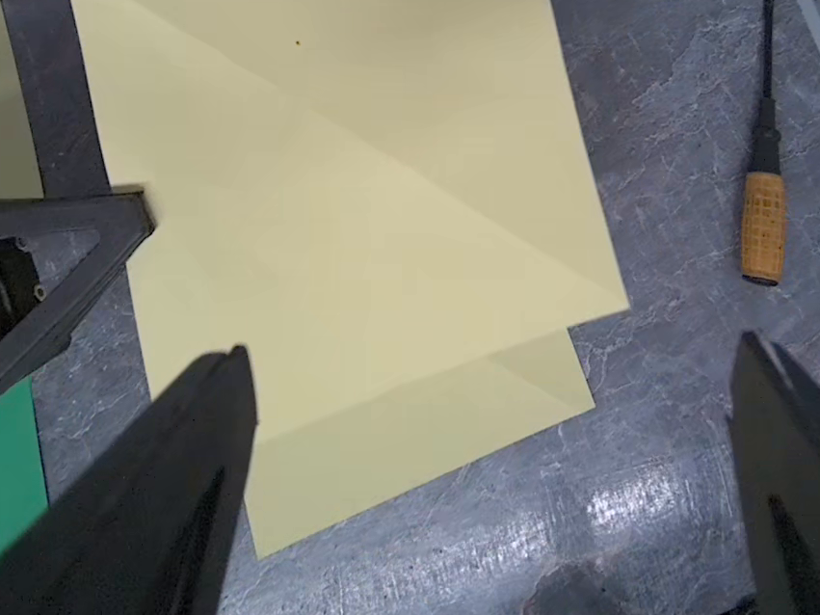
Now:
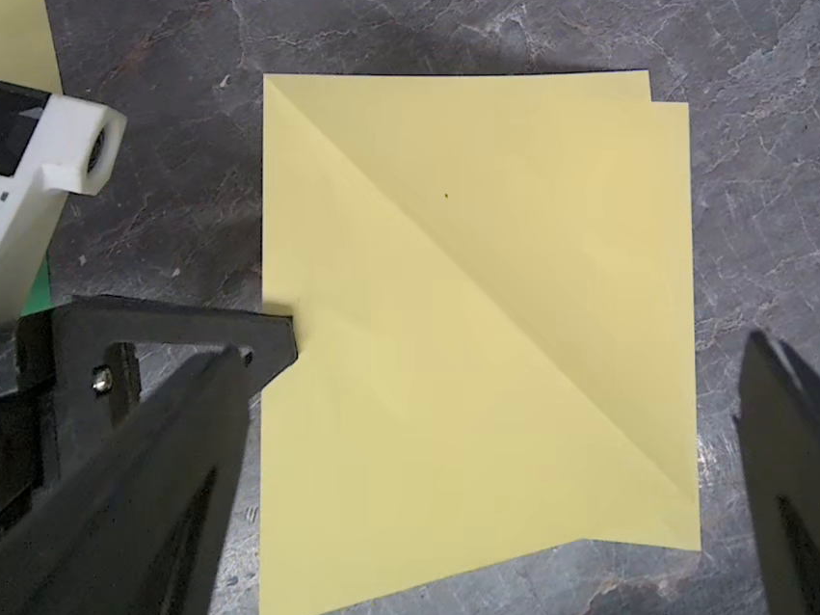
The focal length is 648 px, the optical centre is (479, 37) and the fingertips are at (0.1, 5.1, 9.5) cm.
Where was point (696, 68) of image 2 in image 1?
[605, 101]
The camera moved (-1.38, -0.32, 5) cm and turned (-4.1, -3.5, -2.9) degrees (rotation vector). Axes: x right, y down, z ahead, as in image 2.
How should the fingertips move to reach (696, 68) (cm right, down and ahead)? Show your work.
Match in image 1: (605, 101)
Lens distortion: small
With the camera's turn undone = (605, 101) rotated by (4.1, 3.5, 2.9) degrees = (644, 62)
Parallax in x = 644 − 696 = -52 px
Pixels from centre = 644 − 479 = 165 px
Depth = (focal length × move right − pixels from centre × move ahead) ÷ parallax = (648 × (-1.38) − 165 × 5) ÷ (-52) = (-894.24 − 825) ÷ (-52) = -1719.24 ÷ (-52) = 33.1 cm
Right of the camera = (x − centre x) × depth ÷ focal length = (696 − 479) × 33.1 ÷ 648 = 11.1 cm
Down from the camera = (y − centre y) × depth ÷ focal length = (68 − 37) × 33.1 ÷ 648 = 1.6 cm
Offset = (right, down, depth) − fingertips = (11.1, 1.6, 33.1) − (0.1, 5.1, 9.5) = (11.0, -3.5, 23.6) cm
Between the fingers? no
